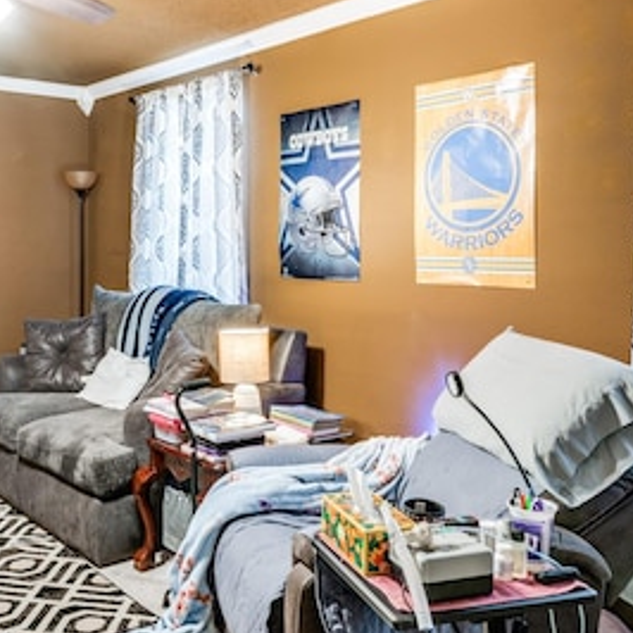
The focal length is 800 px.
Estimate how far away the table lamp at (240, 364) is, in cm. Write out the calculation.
Endpoints: (244, 326), (244, 411)
Physical size ~ 38.7 cm
Apparent size = 411 - 326 = 85 px
Depth = focal length * physical size / apparent size = 800 * 38.7 / 85 = 364.2 cm
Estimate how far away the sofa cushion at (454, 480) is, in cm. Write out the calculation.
Endpoints: (414, 459), (507, 506)
Physical size ~ 30.1 cm
Apparent size = sqrt((507 - 414)**2 + (506 - 459)**2) = 104 px
Depth = focal length * physical size / apparent size = 800 * 30.1 / 104 = 231.5 cm
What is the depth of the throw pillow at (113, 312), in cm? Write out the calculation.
Endpoints: (116, 289), (105, 350)
Physical size ~ 37.7 cm
Apparent size = sqrt((116 - 105)**2 + (350 - 289)**2) = 62 px
Depth = focal length * physical size / apparent size = 800 * 37.7 / 62 = 486.5 cm
